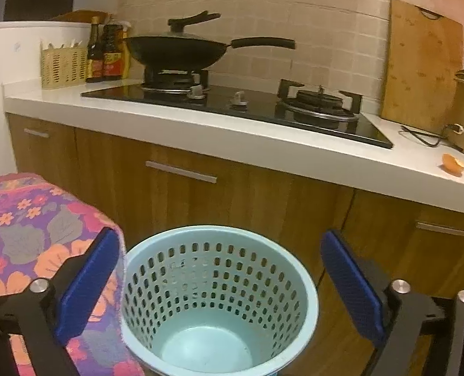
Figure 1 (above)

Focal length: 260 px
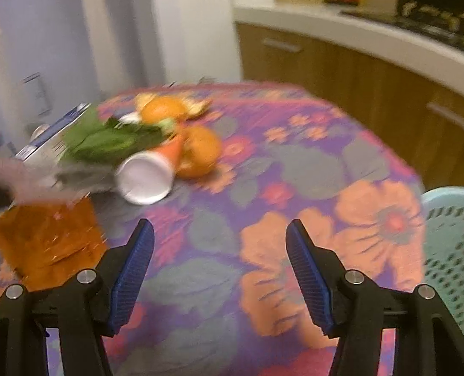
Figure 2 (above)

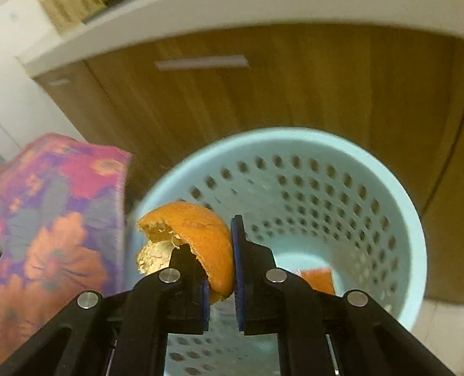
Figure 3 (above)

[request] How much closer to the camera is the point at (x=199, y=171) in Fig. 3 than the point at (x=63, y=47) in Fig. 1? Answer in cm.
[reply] 42.8 cm
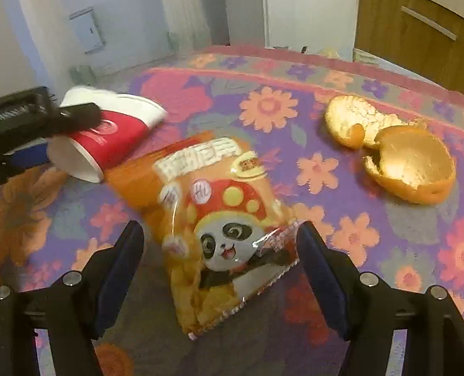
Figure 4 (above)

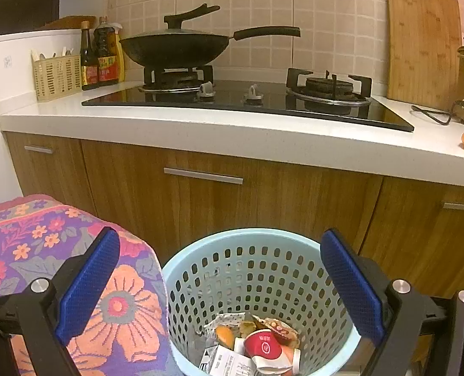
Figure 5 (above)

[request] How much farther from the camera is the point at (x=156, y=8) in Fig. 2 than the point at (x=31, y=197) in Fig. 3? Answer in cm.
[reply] 30.3 cm
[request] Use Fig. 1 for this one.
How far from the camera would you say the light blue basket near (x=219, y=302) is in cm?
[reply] 49.3 cm
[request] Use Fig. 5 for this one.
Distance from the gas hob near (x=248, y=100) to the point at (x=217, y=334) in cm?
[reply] 45.1 cm
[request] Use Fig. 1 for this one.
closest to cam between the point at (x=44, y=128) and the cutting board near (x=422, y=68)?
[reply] The point at (x=44, y=128)
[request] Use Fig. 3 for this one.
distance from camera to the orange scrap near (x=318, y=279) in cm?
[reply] 38.8 cm
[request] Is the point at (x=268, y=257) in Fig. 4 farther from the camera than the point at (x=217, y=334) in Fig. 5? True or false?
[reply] False
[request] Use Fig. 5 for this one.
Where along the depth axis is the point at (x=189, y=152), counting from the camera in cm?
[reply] 43.4 cm
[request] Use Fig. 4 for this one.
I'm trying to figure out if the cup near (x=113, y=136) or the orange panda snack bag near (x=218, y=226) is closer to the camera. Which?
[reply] The orange panda snack bag
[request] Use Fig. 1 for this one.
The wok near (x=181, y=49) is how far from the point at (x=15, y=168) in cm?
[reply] 71.1 cm
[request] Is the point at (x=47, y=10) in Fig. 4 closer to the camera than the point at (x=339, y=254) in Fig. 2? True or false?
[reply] False
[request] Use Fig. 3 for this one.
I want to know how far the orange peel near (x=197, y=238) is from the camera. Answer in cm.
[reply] 9.9 cm
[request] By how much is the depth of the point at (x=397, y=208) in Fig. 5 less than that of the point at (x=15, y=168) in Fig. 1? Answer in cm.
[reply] 31.7 cm
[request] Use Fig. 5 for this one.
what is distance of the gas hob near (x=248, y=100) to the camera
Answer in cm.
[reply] 49.8 cm
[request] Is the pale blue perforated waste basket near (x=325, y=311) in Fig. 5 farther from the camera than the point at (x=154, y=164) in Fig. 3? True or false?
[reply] False
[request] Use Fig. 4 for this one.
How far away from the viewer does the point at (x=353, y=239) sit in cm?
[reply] 13.5 cm
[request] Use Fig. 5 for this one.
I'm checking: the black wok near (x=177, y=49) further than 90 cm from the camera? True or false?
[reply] False
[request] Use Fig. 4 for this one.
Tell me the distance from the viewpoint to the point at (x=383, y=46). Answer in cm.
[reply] 46.7 cm
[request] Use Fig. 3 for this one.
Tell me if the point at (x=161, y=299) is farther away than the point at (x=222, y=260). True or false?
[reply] False
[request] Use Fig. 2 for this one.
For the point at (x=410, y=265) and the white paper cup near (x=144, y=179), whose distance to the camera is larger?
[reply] The white paper cup near (x=144, y=179)
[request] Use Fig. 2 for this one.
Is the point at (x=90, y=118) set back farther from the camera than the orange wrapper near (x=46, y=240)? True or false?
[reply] True
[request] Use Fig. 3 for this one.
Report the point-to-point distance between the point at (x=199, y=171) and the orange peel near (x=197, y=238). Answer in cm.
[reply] 19.4 cm
